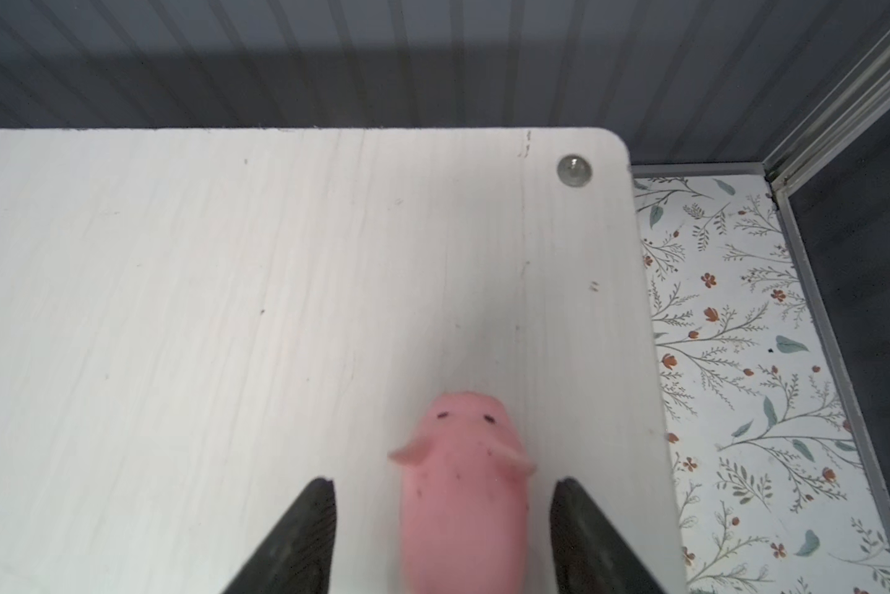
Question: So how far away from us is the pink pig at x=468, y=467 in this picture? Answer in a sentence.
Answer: The pink pig sits about 92 millimeters away.

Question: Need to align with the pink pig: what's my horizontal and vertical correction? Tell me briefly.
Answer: Just 6 millimeters right and 8 millimeters up.

